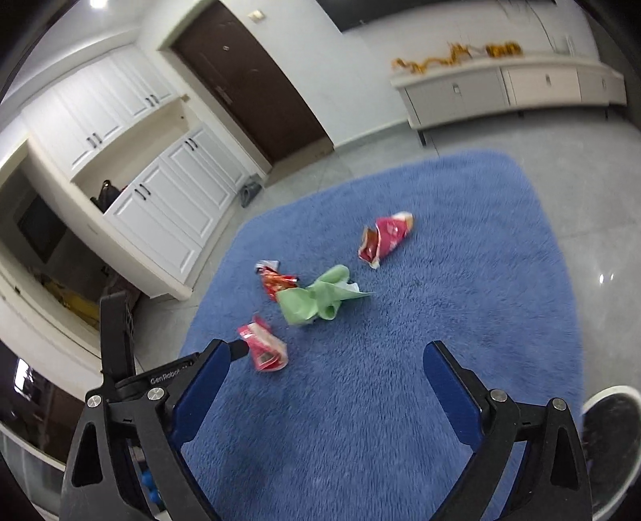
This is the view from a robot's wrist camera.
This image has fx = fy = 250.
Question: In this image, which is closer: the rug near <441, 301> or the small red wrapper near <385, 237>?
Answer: the rug

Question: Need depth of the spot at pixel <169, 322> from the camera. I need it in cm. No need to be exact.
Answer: 170 cm

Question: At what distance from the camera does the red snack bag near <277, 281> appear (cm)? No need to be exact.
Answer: 32 cm

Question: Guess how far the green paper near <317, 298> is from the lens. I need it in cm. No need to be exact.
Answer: 23 cm

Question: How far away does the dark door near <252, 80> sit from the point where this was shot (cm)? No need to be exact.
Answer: 174 cm

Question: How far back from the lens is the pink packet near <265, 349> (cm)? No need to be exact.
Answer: 26 cm

